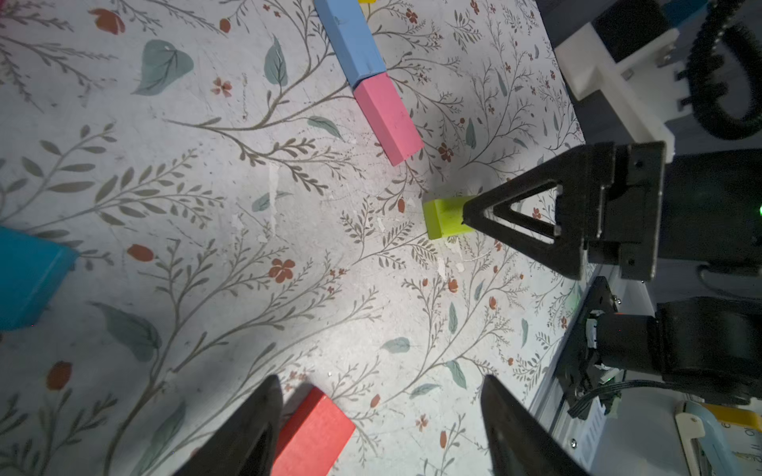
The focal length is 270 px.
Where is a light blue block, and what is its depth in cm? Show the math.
Position in the image: (363, 53)
Edges: (332, 45), (369, 29)
Apparent size = √((369 - 332)² + (45 - 29)²) = 40 px
Physical size ≈ 3.1 cm
Depth = focal length × physical size / apparent size = 270 × 3.1 / 40 = 20.9 cm
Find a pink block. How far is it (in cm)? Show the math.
Position in the image: (377, 96)
Edges: (371, 127), (405, 108)
Apparent size = √((405 - 371)² + (127 - 108)²) = 39 px
Physical size ≈ 3.1 cm
Depth = focal length × physical size / apparent size = 270 × 3.1 / 39 = 21.5 cm
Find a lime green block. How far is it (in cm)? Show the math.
Position in the image: (443, 210)
Edges: (448, 198), (452, 235)
Apparent size = √((452 - 448)² + (235 - 198)²) = 37 px
Physical size ≈ 2.9 cm
Depth = focal length × physical size / apparent size = 270 × 2.9 / 37 = 21.2 cm
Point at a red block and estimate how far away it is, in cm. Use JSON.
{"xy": [313, 438], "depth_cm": 13.6}
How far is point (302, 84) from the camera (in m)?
0.18
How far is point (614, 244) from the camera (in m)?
0.17
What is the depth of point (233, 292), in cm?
13.9
